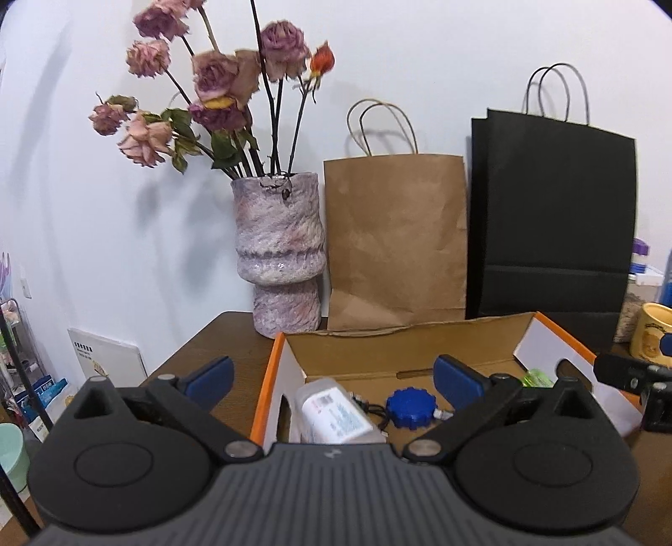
Query: For this image, is the surface at (x=185, y=425) less than 0.1 metres away from the camera? True or false?
Result: True.
Query: Say the depth of the surface at (x=72, y=331). Roughly is fine.
Result: It's 0.80 metres away.
Query: How far back from the lens is the surface at (x=243, y=180)? Roughly is fine.
Result: 0.38 metres from the camera.
Query: Camera distance of the surface at (x=601, y=251)? Roughly is fine.
Result: Roughly 0.32 metres from the viewpoint.
Query: In this image, which is closer: the surface at (x=302, y=282) or the surface at (x=285, y=371)?
Result: The surface at (x=285, y=371) is closer.
Query: What's the z-distance of the surface at (x=108, y=332) from the camera? Roughly is fine.
Result: I'd say 0.75 metres.
